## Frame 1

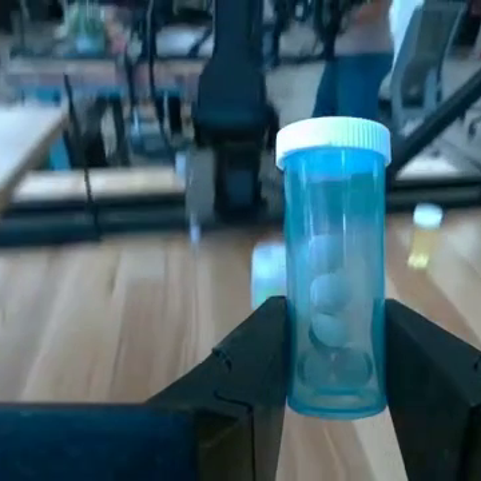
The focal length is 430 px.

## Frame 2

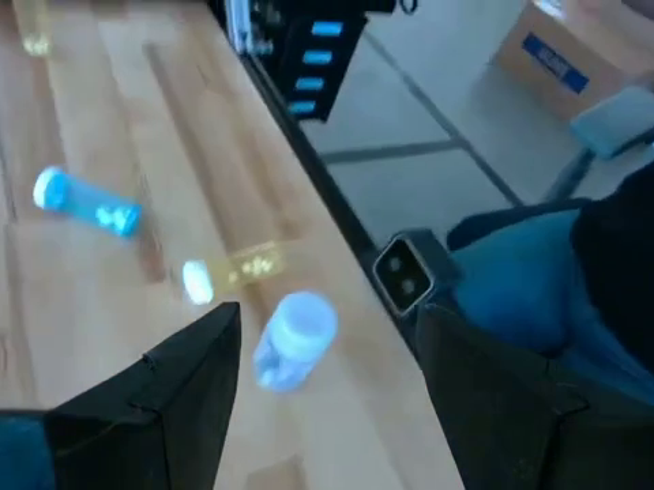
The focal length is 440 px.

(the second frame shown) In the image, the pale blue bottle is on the left.
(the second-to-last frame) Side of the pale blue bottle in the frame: right.
